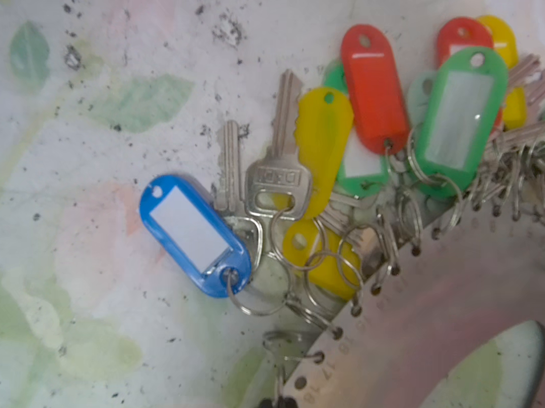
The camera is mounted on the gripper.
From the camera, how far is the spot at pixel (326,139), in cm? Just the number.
13.0
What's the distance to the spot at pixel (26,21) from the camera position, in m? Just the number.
0.123
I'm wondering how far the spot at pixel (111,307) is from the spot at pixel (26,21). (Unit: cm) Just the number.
9.8
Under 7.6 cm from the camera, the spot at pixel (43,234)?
no
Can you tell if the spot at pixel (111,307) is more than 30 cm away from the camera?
no
